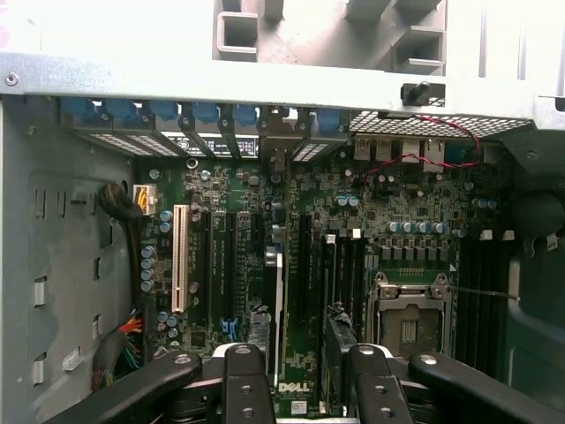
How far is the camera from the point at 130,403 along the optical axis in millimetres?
78

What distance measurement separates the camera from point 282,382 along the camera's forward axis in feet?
0.981

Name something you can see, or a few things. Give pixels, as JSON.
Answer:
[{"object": "gpu", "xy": [277, 301]}]

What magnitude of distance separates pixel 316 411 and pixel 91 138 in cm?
27.7

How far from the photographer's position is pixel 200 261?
0.290m

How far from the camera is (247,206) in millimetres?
293

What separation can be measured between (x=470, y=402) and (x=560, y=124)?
0.153m

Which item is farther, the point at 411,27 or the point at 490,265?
the point at 490,265

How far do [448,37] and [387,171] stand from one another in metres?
0.146

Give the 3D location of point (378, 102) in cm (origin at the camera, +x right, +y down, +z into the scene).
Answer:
(4.1, -4.8, 14.6)

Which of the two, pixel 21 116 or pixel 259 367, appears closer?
pixel 259 367

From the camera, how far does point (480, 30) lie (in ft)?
1.061

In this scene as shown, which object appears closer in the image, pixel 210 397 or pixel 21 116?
pixel 210 397

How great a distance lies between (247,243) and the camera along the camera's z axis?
0.293m

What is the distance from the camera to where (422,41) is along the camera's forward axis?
0.284 meters

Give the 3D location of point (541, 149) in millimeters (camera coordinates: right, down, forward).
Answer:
(173, -44, 228)

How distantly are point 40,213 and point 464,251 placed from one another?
0.313m

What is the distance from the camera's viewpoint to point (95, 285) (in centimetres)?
22.7
